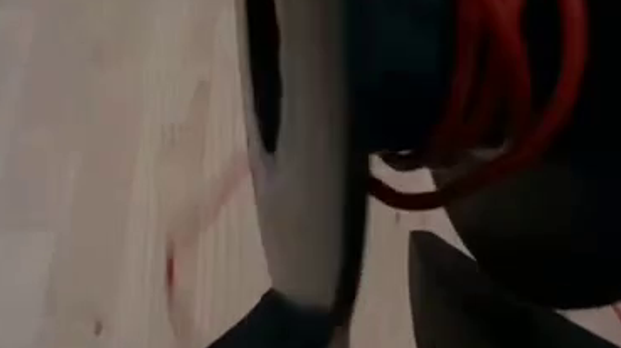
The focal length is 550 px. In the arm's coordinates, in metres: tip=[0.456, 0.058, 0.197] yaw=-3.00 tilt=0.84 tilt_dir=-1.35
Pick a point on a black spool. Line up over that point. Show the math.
Black spool: pixel (581, 108)
Spot straight below the gripper: (381, 257)
Gap right in the image ≈ 0.023 m
Gap up in the image ≈ 0.000 m
Image right, in the arm's axes = (cos(yaw), sin(yaw)) = (cos(-3.00), sin(-3.00)) = (-0.990, -0.141)
Image up, in the arm's axes = (-sin(yaw), cos(yaw)) = (0.141, -0.990)
Move = gap right * image right + gap up * image up = 0.023 * (-0.990, -0.141) + 0.000 * (0.141, -0.990) = (-0.023, -0.003) m
Goal = tip + move = (0.456, 0.058) + (-0.023, -0.003) = (0.433, 0.055) m
Length of the move = sqrt((-0.023)^2 + (-0.003)^2) = 0.023 m
Lined up before the move (within 0.02 m)? 0.023 >= 0.02, so no
